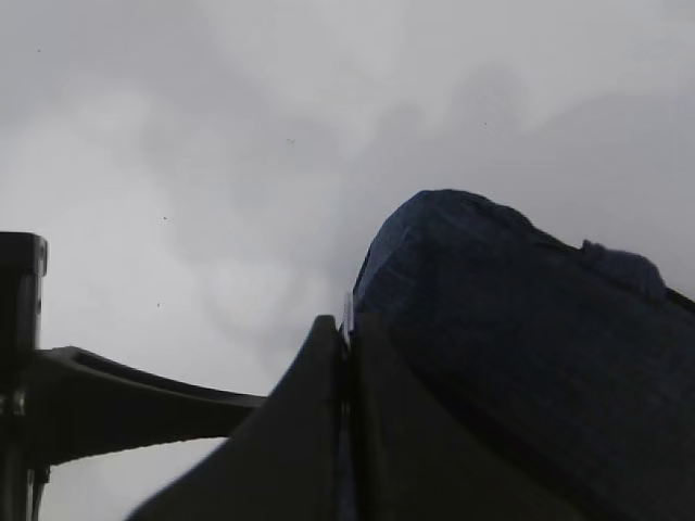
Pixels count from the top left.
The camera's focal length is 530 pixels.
If you stretched a string from the spot at (267, 259) straight to the spot at (623, 16), how long would it be? I need it in cm. Tell me briefly.
Roughly 28.5 cm.

If I drew a straight line from the spot at (111, 89) to the spot at (168, 274), how long would it be? I need it in cm. Tell me briefly.
Roughly 14.8 cm in a straight line.

How much distance separates the camera from the spot at (488, 141)? I need it in cm. Tell me briefly.
About 35.0 cm.

